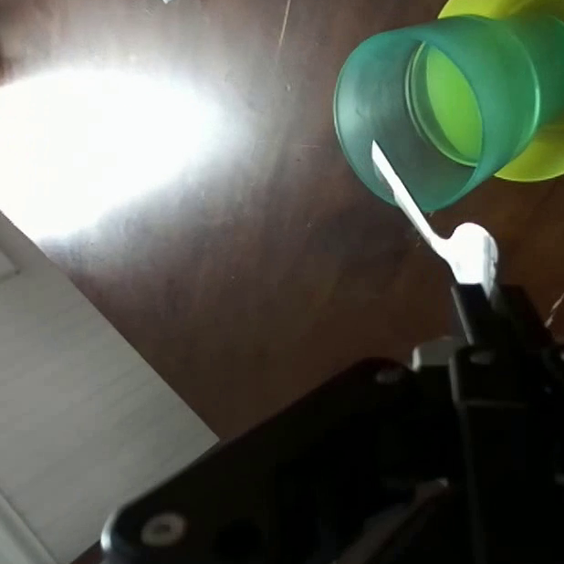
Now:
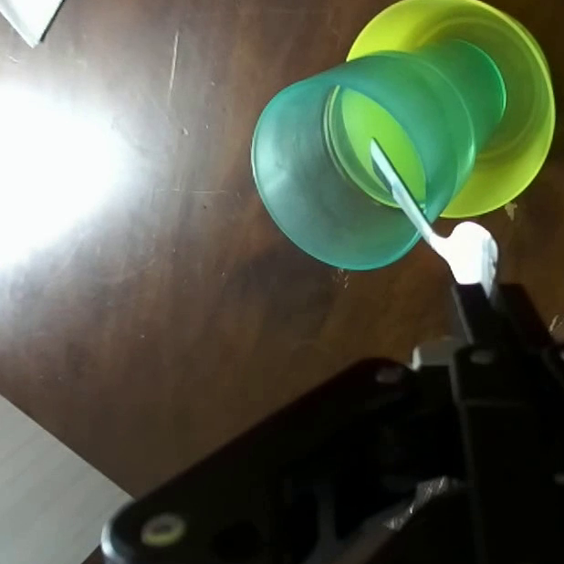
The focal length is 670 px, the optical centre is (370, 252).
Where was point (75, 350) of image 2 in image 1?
[174, 285]
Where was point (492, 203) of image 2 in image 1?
[556, 170]
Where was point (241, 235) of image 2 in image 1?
[328, 188]
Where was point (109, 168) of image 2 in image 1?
[219, 117]
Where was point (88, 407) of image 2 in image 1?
[180, 339]
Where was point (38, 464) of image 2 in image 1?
[133, 397]
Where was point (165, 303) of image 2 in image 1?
[255, 248]
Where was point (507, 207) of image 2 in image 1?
out of view
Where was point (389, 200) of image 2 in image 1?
[461, 159]
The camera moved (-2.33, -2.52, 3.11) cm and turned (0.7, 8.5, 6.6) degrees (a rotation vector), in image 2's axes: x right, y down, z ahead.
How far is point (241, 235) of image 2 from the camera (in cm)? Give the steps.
In image 1: (328, 188)
Lens distortion: small
Corrected for the turn = (328, 188) rotated by (-0.7, -8.5, -6.6) degrees = (220, 206)
Shift in y = 206 − 235 = -29 px
Pixels from centre = 206 − 252 = -46 px
Depth = (focal length × move down − pixels from centre × move ahead) / shift = (670 × (-2.52) − (-46) × 3.11) / (-29) = (-1688.4 − (-143.06)) / (-29) = -1545.34 / (-29) = 53.3 cm
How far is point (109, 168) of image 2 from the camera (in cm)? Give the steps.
In image 1: (219, 117)
Lens distortion: small
Corrected for the turn = (219, 117) rotated by (-0.7, -8.5, -6.6) degrees = (96, 144)
Shift in y = 144 − 168 = -24 px
Pixels from centre = 144 − 252 = -108 px
Depth = (focal length × move down − pixels from centre × move ahead) / shift = (670 × (-2.52) − (-108) × 3.11) / (-24) = (-1688.4 − (-335.88)) / (-24) = -1352.52 / (-24) = 56.4 cm
